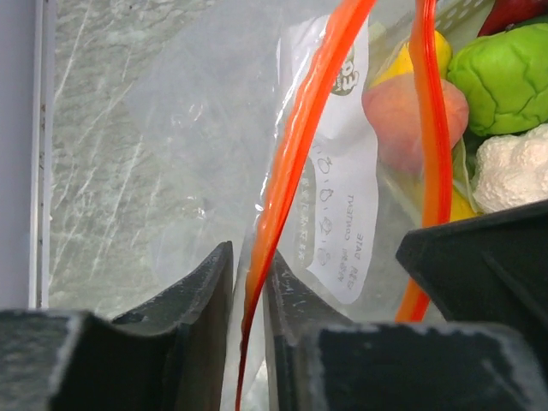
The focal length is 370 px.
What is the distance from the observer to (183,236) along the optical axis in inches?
14.61

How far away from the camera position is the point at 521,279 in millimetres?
97

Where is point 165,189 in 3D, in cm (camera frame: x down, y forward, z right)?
(-1.6, 38.0, -11.2)

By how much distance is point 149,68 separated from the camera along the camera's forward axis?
1.300 ft

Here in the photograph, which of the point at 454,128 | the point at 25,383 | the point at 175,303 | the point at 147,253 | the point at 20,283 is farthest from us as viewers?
the point at 20,283

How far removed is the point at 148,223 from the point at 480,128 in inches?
12.10

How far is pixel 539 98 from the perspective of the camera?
226 millimetres

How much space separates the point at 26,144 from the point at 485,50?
49.4cm

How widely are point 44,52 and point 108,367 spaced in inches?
20.99

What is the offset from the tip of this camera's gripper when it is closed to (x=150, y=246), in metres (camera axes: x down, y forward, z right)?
(0.024, 0.229, -0.118)

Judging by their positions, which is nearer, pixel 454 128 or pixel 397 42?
pixel 454 128

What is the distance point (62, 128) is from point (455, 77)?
0.399 meters

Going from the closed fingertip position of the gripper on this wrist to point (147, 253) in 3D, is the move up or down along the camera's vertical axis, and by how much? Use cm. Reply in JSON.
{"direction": "down", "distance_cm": 3.2}

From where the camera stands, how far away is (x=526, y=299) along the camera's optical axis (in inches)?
3.68

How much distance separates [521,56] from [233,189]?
0.246 m

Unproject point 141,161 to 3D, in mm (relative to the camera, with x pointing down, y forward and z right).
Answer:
(-47, 389, -141)

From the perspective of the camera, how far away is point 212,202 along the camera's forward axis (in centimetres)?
36.7

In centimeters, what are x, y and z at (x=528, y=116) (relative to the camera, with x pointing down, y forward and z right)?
(-5.5, 23.3, 15.8)

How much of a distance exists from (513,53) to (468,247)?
0.170m

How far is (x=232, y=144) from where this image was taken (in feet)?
1.208

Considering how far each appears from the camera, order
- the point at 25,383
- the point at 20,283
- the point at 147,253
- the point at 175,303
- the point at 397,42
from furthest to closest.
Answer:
the point at 20,283 → the point at 147,253 → the point at 397,42 → the point at 175,303 → the point at 25,383

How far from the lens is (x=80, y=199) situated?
0.401 metres

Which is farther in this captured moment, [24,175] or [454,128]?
[24,175]

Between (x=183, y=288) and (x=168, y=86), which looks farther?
(x=168, y=86)

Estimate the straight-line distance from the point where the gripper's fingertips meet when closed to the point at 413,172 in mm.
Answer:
138

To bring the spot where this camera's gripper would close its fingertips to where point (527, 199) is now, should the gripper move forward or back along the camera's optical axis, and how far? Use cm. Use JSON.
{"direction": "forward", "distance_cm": 6.4}

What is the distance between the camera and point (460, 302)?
0.113m
